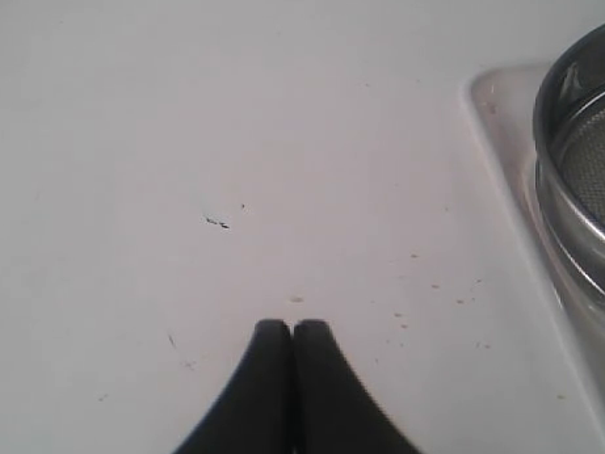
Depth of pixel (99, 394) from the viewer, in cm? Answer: ~25.8 centimeters
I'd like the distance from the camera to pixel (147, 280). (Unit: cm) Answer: ~29.6 centimeters
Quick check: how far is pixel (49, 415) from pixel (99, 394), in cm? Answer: ~2.0 centimeters
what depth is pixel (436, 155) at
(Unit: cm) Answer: ~33.8 centimeters
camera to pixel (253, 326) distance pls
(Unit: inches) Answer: ~10.8 inches
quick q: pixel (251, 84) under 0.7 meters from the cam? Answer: yep
